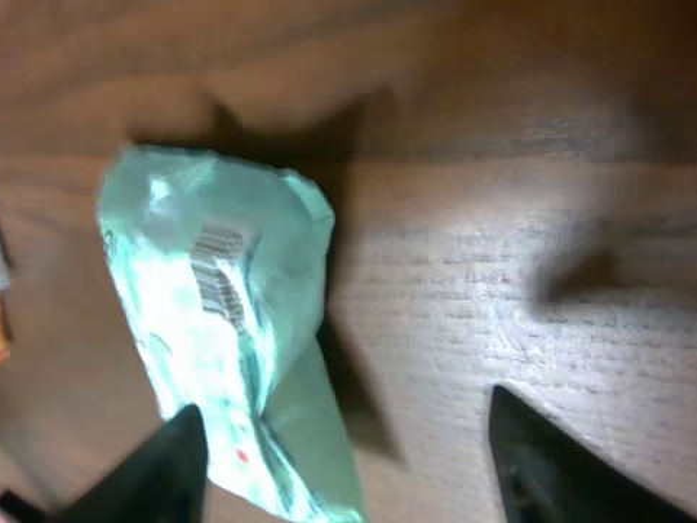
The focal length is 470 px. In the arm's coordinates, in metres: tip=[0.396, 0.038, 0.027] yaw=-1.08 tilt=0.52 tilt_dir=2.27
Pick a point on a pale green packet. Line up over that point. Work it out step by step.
Pale green packet: pixel (217, 223)
Where the gripper would land: (406, 324)
Gap right in the image ≈ -0.034 m
Gap up in the image ≈ 0.034 m
Image right, in the arm's axes = (cos(yaw), sin(yaw)) = (cos(-1.08), sin(-1.08)) = (0.471, -0.882)
Image up, in the arm's axes = (-sin(yaw), cos(yaw)) = (0.882, 0.471)
Move = gap right × image right + gap up × image up = -0.034 × (0.471, -0.882) + 0.034 × (0.882, 0.471) = (0.014, 0.046) m
Goal = tip + move = (0.396, 0.038) + (0.014, 0.046) = (0.410, 0.084) m
Distance to move = √(0.014² + 0.046²) = 0.048 m
Lined up to begin with (within 0.02 m)? 0.048 ≥ 0.02, so no
